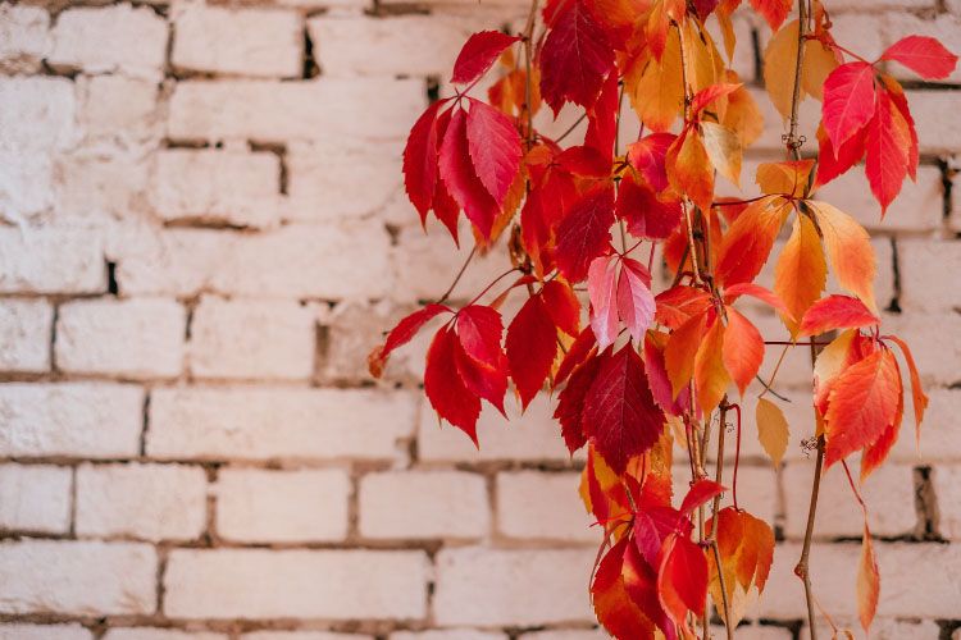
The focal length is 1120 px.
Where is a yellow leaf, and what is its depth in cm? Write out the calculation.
Pixel: (800, 272)
Edge pixels: (793, 336), (806, 216)
Span in the image = √((806 − 793)² + (336 − 216)²) = 121 px
Actual span ≈ 9.9 cm
Distance = focal length × actual span / span in the image = 1120 × 9.9 / 121 = 91.6 cm
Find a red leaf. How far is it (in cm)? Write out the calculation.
Pixel: (622, 410)
Edge pixels: (620, 350), (623, 472)
Span in the image = √((623 − 620)² + (472 − 350)²) = 122 px
Actual span ≈ 9.9 cm
Distance = focal length × actual span / span in the image = 1120 × 9.9 / 122 = 90.9 cm
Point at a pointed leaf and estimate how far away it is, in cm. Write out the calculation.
Pixel: (479, 55)
Edge pixels: (451, 81), (505, 33)
Span in the image = √((505 − 451)² + (81 − 33)²) = 72 px
Actual span ≈ 6.1 cm
Distance = focal length × actual span / span in the image = 1120 × 6.1 / 72 = 94.9 cm
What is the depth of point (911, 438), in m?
1.26
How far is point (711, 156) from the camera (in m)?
0.89
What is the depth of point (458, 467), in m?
1.26
